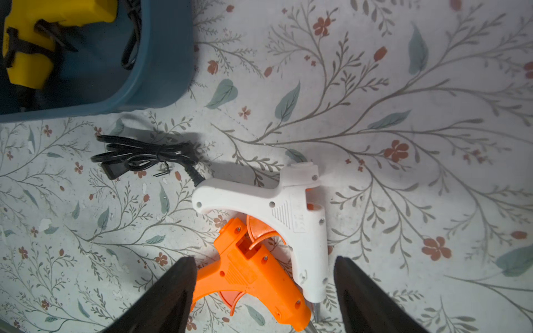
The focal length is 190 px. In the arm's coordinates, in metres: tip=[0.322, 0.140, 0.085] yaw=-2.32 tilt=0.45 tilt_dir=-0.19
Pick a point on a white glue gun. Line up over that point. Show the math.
White glue gun: pixel (295, 217)
Spot straight below the gripper: (282, 225)
Gap right in the image ≈ 0.009 m
Gap up in the image ≈ 0.006 m
Image right, in the arm's axes = (cos(yaw), sin(yaw)) = (cos(-2.32), sin(-2.32)) = (-0.681, -0.732)
Image up, in the arm's axes = (-sin(yaw), cos(yaw)) = (0.732, -0.681)
Move = gap right · image right + gap up · image up = 0.009 · (-0.681, -0.732) + 0.006 · (0.732, -0.681) = (-0.002, -0.011) m
Goal = tip + move = (0.322, 0.140) + (-0.002, -0.011) = (0.320, 0.129) m
Length of the move = √((-0.002)² + (-0.011)²) = 0.011 m
Lined up already (within 0.02 m)? 0.011 < 0.02, so yes
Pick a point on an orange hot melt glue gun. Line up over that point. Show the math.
Orange hot melt glue gun: pixel (247, 271)
Spot straight below the gripper: (282, 225)
Gap right in the image ≈ -0.031 m
Gap up in the image ≈ -0.042 m
Image right, in the arm's axes = (cos(yaw), sin(yaw)) = (cos(-2.32), sin(-2.32)) = (-0.681, -0.732)
Image up, in the arm's axes = (-sin(yaw), cos(yaw)) = (0.732, -0.681)
Move = gap right · image right + gap up · image up = -0.031 · (-0.681, -0.732) + (-0.042) · (0.732, -0.681) = (-0.010, 0.051) m
Goal = tip + move = (0.322, 0.140) + (-0.010, 0.051) = (0.312, 0.191) m
Length of the move = √((-0.010)² + 0.051²) = 0.052 m
Lined up already (within 0.02 m)? 0.052 ≥ 0.02, so no
